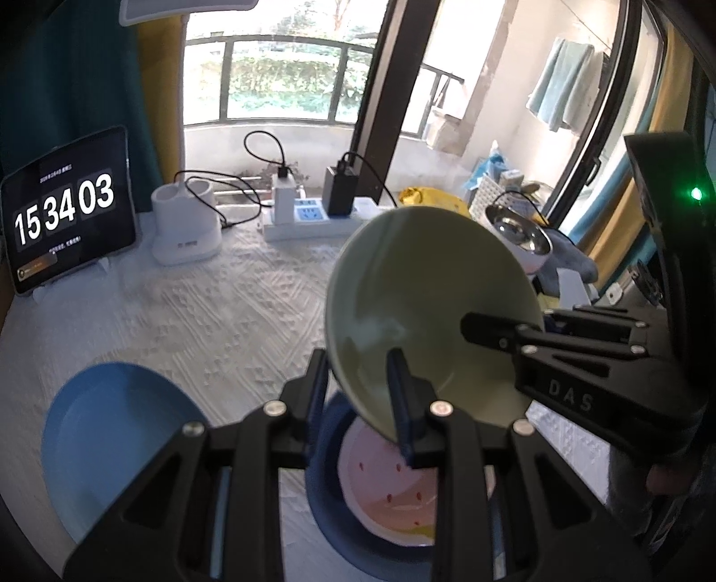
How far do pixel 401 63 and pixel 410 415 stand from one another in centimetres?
52.1

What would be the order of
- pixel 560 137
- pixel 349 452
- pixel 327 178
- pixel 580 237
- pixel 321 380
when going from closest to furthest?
pixel 321 380, pixel 349 452, pixel 327 178, pixel 580 237, pixel 560 137

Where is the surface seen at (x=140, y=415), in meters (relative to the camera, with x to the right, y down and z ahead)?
(-0.185, 0.108, 0.162)

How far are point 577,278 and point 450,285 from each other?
0.285 m

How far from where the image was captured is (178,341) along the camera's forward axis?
229 mm

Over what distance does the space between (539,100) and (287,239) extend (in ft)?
6.211

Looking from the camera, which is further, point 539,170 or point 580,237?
point 539,170

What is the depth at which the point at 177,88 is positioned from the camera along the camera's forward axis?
0.222 metres

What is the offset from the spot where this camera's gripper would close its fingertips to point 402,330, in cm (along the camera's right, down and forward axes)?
(2.8, -0.9, 3.4)

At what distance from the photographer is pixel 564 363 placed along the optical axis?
81mm

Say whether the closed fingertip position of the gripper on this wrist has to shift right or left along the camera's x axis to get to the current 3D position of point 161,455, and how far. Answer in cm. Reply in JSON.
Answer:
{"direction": "left", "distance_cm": 5.4}

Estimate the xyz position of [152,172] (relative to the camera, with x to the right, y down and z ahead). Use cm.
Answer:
(-28.5, -16.3, 28.1)

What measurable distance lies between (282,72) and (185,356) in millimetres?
1809

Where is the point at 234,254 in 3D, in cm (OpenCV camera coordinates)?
(-15.6, -4.3, 32.6)

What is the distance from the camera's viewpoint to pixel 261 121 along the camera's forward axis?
59.01 inches

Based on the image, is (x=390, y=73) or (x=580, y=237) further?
(x=580, y=237)

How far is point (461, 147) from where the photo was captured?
6.351ft

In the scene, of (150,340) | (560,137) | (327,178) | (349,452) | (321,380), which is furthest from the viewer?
(560,137)

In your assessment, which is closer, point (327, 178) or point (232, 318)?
point (232, 318)

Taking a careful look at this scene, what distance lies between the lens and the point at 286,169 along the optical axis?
1.066ft

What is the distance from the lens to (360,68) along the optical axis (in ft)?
4.575

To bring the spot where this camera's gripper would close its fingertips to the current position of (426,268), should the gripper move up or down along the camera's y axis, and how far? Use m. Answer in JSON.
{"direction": "up", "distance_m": 0.047}

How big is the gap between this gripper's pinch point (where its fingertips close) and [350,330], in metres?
0.021

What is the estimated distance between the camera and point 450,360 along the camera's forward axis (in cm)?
16.7

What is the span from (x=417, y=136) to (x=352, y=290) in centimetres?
216.2

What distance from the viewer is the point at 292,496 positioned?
0.541ft

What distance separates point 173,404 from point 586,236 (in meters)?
1.238
